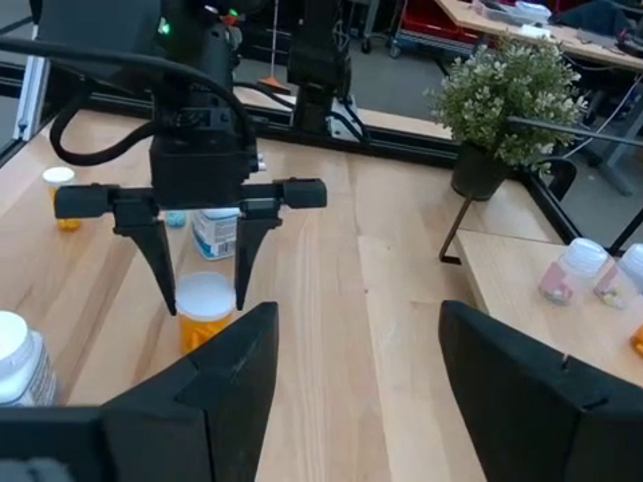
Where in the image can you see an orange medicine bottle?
(205, 328)

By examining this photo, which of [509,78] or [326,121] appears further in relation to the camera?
[326,121]

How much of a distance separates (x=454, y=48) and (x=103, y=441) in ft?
14.24

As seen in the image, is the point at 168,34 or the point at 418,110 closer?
the point at 168,34

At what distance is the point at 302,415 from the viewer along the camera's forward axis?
33.2 centimetres

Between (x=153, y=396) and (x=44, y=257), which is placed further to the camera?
(x=44, y=257)

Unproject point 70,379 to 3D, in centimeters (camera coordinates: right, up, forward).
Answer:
(-18.7, -10.3, 31.6)

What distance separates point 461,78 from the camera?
1.789 ft

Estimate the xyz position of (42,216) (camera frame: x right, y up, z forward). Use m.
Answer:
(-0.290, 0.026, 0.442)

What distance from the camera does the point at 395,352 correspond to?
0.40 meters

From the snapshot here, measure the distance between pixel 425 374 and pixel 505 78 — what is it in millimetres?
359

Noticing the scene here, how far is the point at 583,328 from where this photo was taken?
40.4 centimetres

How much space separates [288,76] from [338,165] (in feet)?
0.47

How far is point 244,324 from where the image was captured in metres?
0.09

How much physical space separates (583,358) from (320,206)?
0.27m

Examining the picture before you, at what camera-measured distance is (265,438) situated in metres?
0.31

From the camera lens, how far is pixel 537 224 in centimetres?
62.5

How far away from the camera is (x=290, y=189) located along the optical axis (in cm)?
30.3
